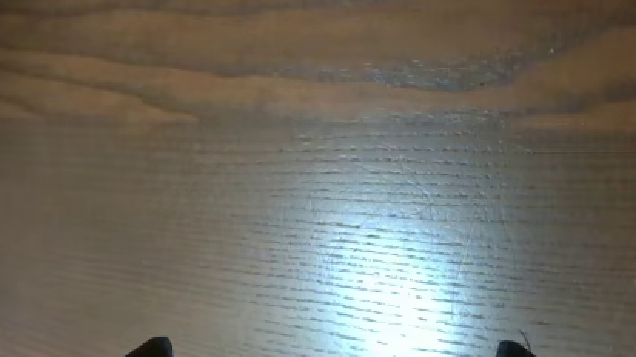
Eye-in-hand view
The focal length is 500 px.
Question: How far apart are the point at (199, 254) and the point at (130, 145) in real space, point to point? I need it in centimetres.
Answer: Looks like 6.6cm.

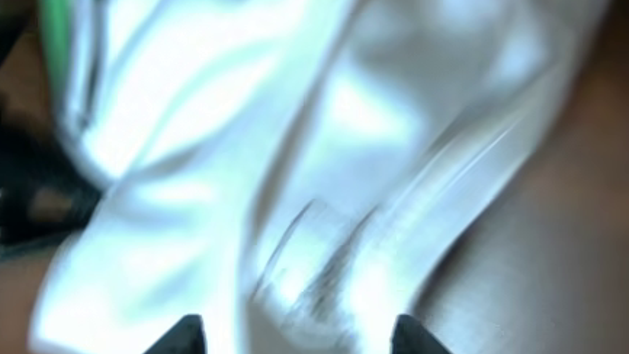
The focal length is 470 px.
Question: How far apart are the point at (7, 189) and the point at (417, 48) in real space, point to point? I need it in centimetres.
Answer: Looks like 18.5cm.

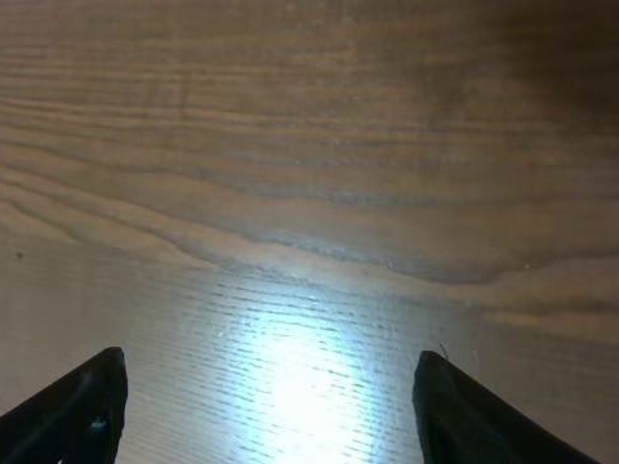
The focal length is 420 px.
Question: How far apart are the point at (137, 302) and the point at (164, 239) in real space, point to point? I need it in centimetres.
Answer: Looks like 4.8cm.

